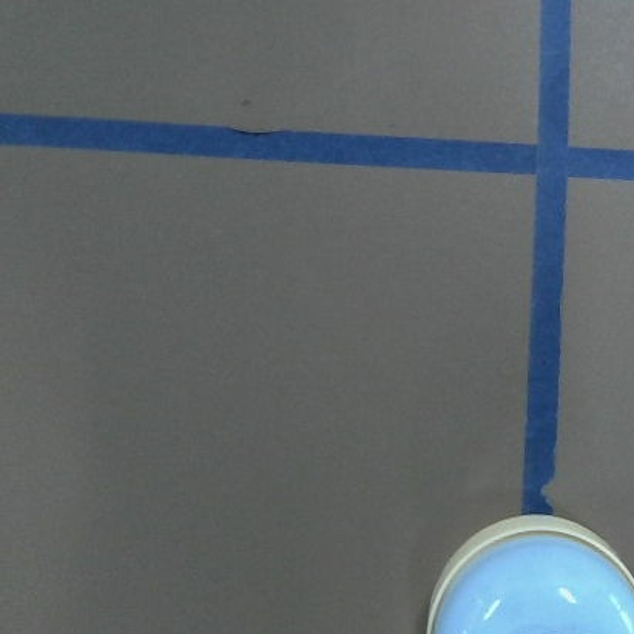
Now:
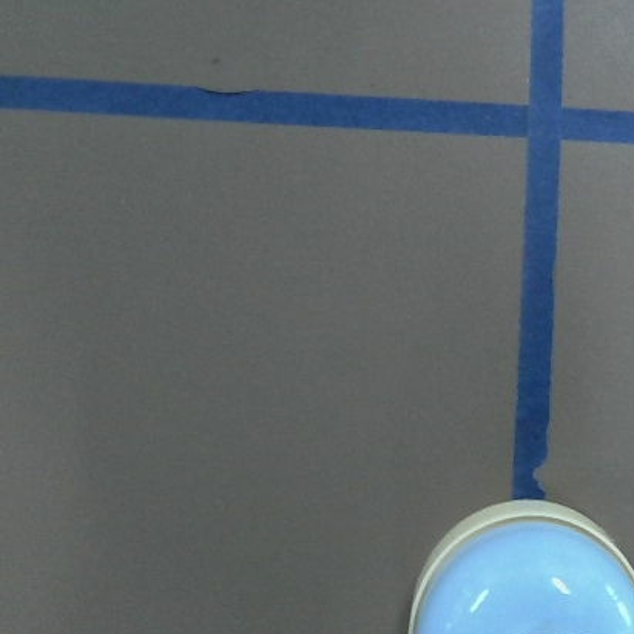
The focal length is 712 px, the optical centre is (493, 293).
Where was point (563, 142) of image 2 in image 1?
[570, 179]
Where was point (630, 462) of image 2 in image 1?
[632, 479]
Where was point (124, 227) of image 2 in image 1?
[159, 258]
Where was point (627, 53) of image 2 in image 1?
[629, 95]
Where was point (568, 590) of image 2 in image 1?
[575, 599]
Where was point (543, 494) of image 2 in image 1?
[551, 509]
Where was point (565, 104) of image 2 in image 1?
[571, 143]
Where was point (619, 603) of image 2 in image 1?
[622, 612]
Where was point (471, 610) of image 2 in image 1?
[484, 618]
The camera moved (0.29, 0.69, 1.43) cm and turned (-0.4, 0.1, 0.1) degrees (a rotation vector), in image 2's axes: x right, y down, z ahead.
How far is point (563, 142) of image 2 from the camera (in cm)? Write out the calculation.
In image 1: (570, 179)
Lens distortion: small
Without the rotation = (570, 179) rotated by (0.4, -0.1, -0.1) degrees = (569, 174)
Disparity in y = 174 − 142 = 32 px
Pixels from centre = 174 − 293 = -119 px
Depth = (focal length × move down − pixels from centre × move ahead) ÷ disparity = (712 × 0.69 − (-119) × 1.43) ÷ 32 = (491.28 − (-170.17)) ÷ 32 = 661.45 ÷ 32 = 20.7 cm
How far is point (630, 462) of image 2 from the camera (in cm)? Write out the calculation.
In image 1: (632, 479)
Lens distortion: small
Without the rotation = (632, 479) rotated by (0.4, -0.1, -0.1) degrees = (631, 473)
Disparity in y = 473 − 462 = 11 px
Pixels from centre = 473 − 293 = 180 px
Depth = (focal length × move down − pixels from centre × move ahead) ÷ disparity = (712 × 0.69 − 180 × 1.43) ÷ 11 = (491.28 − 257.4) ÷ 11 = 233.88 ÷ 11 = 21.3 cm
